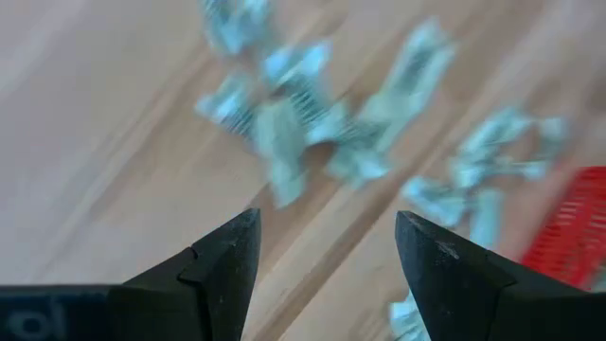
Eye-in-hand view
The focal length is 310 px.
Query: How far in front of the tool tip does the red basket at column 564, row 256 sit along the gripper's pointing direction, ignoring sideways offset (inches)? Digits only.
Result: 5.0
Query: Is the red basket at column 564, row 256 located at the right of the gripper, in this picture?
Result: Yes
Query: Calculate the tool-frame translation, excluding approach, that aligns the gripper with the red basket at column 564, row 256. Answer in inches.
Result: right 8.4, down 4.0
